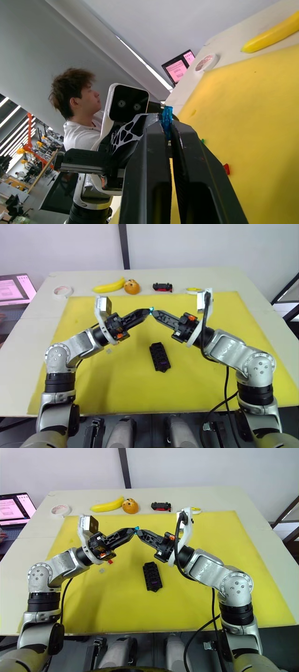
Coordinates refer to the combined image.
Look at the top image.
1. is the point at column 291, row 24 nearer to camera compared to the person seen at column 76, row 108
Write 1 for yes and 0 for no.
1
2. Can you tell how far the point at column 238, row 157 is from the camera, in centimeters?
It's 29.4 cm away.
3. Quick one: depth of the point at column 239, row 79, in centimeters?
I'd say 44.6 cm.
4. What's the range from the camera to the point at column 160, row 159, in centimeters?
Roughly 6.4 cm from the viewpoint.
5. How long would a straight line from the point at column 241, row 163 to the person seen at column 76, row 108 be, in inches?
It comes to 31.0 in.
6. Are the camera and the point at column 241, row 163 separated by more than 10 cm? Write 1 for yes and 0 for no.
1
